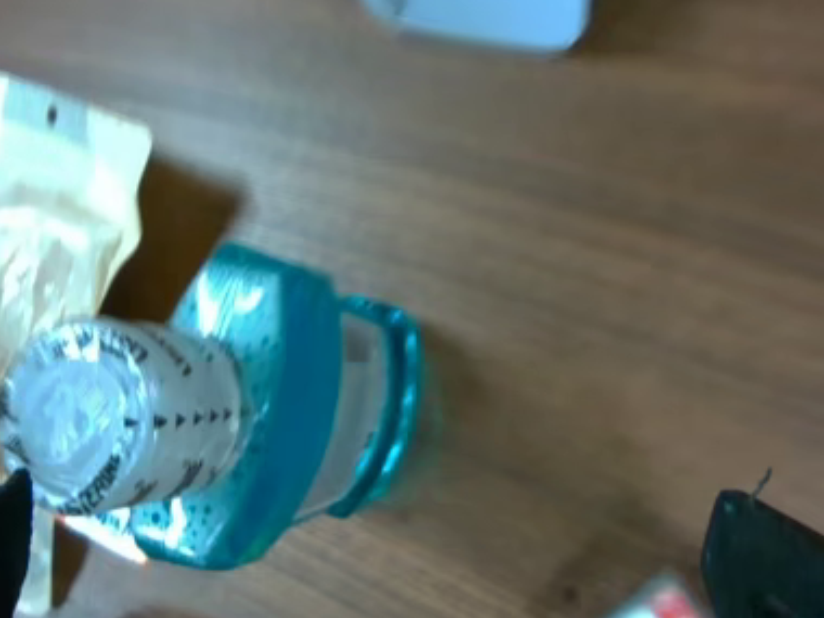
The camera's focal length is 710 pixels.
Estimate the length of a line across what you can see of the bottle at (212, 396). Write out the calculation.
True span ≈ 5.4 cm
Endpoints: (173, 315), (279, 537)
Span in pixels = √((279 - 173)² + (537 - 315)²) = 246 px
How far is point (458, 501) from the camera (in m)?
0.26
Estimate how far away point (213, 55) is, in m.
0.33
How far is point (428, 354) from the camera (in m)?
0.27
